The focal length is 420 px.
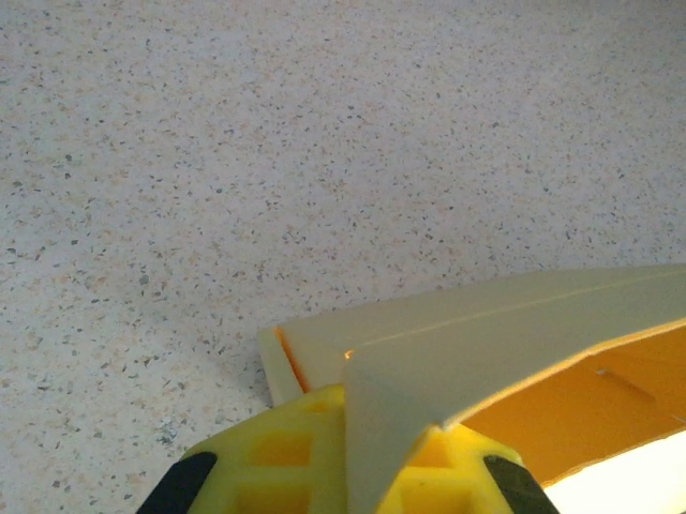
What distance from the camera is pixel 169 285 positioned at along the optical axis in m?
0.20

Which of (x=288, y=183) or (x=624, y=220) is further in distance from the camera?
(x=624, y=220)

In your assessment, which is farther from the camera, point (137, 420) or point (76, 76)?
point (76, 76)

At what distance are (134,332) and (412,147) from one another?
0.20 meters

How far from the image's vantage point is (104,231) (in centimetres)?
20.6

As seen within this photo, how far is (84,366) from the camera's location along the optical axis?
176mm

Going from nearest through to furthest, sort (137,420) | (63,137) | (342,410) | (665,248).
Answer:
(342,410) < (137,420) < (63,137) < (665,248)

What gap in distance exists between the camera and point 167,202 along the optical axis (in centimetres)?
22.0

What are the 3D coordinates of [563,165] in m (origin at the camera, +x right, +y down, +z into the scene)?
(0.160, -0.066, 0.300)

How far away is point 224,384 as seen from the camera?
7.26 inches

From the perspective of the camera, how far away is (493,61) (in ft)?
1.12

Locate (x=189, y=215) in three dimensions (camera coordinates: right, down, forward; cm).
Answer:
(-8.1, -2.1, 21.9)

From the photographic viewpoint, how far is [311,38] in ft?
1.01

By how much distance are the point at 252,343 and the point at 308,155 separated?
4.72 inches

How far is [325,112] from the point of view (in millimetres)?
274

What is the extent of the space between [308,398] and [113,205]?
180 millimetres

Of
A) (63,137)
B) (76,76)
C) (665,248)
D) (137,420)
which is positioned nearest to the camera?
(137,420)

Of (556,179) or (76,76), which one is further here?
(556,179)

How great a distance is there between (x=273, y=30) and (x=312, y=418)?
303 mm

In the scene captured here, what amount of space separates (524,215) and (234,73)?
21.2 centimetres

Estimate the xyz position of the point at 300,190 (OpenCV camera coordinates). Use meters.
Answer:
(-0.024, -0.038, 0.242)

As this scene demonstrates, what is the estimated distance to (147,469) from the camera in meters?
0.16

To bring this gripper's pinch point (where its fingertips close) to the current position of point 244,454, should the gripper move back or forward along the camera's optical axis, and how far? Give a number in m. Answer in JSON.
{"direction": "back", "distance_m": 0.030}

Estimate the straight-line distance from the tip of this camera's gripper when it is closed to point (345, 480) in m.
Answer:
0.04

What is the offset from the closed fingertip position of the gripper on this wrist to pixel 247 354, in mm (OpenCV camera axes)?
(-46, 11, 99)

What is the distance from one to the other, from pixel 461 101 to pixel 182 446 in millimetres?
284

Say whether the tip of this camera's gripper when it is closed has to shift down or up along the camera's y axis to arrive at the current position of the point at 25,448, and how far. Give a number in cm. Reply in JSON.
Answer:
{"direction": "down", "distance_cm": 4.0}
